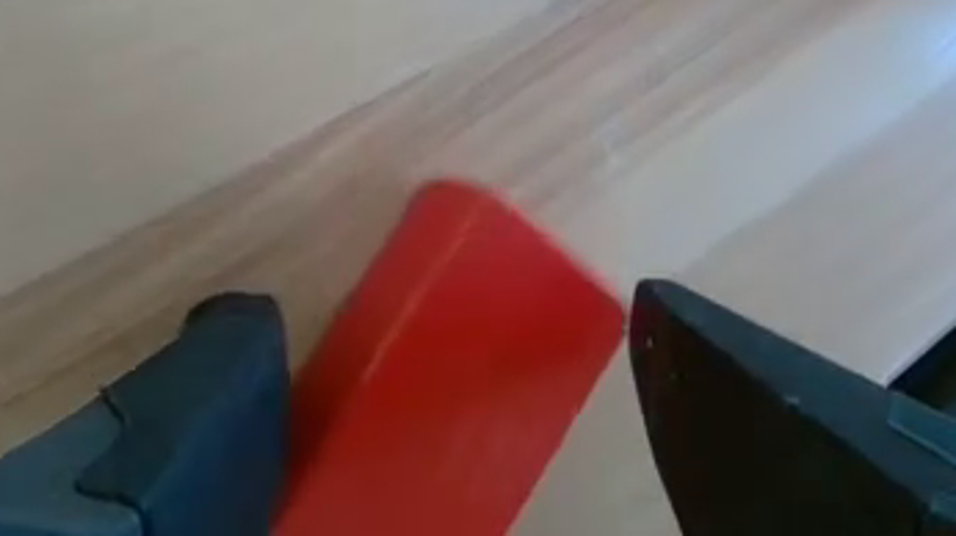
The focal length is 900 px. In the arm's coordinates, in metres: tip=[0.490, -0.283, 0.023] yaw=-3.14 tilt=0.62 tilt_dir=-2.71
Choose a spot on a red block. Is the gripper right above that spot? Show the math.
Red block: pixel (437, 396)
Spot straight below the gripper: (444, 326)
Offset right in the image ≈ -0.001 m
Offset up in the image ≈ -0.009 m
Image right, in the arm's axes = (cos(yaw), sin(yaw)) = (cos(-3.14), sin(-3.14)) = (-1.000, -0.002)
Image up, in the arm's axes = (-sin(yaw), cos(yaw)) = (0.002, -1.000)
Move = offset right × image right + offset up × image up = -0.001 × (-1.000, -0.002) + (-0.009) × (0.002, -1.000) = (0.001, 0.009) m
New position = tip + move = (0.490, -0.283) + (0.001, 0.009) = (0.491, -0.274) m
Distance to move = √(0.001² + 0.009²) = 0.009 m
Lined up (within 0.02 m)? 0.009 < 0.02, so yes
